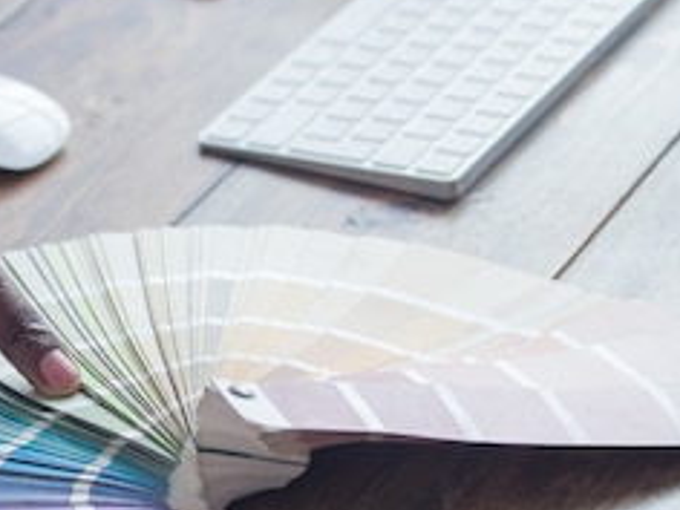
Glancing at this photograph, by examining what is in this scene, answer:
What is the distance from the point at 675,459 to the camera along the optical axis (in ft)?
3.16

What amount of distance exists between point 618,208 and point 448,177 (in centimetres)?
9

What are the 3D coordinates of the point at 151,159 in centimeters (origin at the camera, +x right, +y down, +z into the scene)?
(-10, -5, 122)

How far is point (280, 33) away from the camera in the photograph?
1343 mm

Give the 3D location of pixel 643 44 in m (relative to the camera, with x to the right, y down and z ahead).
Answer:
(0.18, -0.13, 1.33)

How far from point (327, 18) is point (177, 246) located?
289mm

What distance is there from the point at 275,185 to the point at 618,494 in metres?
0.32

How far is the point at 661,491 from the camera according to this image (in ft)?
3.10

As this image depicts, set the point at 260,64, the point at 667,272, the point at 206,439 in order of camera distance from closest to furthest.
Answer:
the point at 206,439, the point at 667,272, the point at 260,64

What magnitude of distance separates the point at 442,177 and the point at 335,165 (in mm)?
62

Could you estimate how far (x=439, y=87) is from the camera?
1259 millimetres

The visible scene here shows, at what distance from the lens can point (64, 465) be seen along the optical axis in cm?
96

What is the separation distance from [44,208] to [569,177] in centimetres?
28

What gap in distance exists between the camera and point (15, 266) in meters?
1.10

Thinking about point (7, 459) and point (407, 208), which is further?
point (407, 208)

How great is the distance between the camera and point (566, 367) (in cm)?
101

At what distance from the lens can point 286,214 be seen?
3.82 feet

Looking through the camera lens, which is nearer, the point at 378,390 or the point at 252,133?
the point at 378,390

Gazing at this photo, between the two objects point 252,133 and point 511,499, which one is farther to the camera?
point 252,133

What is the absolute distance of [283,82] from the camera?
50.4 inches

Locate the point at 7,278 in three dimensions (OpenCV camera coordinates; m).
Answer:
(-0.16, 0.01, 1.06)

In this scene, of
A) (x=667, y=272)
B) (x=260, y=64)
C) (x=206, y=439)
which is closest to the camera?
(x=206, y=439)

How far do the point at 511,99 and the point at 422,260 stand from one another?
0.18 metres
